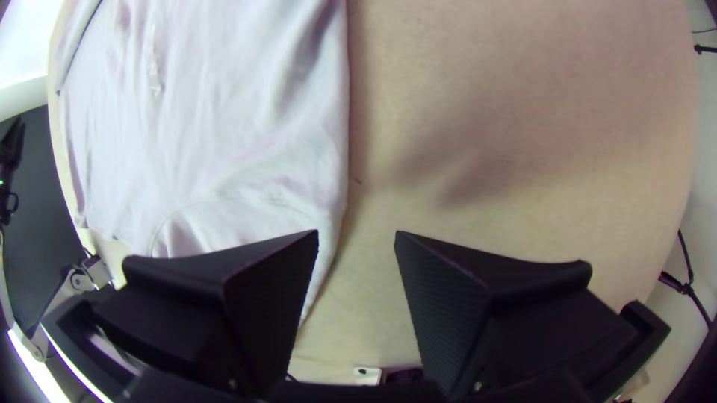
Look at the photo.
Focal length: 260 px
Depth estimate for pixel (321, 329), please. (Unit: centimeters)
17.5 centimetres

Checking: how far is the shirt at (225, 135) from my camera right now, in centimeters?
13.8 centimetres

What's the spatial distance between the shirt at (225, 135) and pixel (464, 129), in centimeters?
13.0 centimetres

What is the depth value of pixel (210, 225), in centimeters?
16.5 centimetres

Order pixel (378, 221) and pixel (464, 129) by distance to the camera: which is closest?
pixel (464, 129)

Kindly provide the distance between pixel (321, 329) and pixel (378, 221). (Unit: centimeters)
11.6 centimetres

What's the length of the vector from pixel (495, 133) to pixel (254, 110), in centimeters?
12.2 centimetres

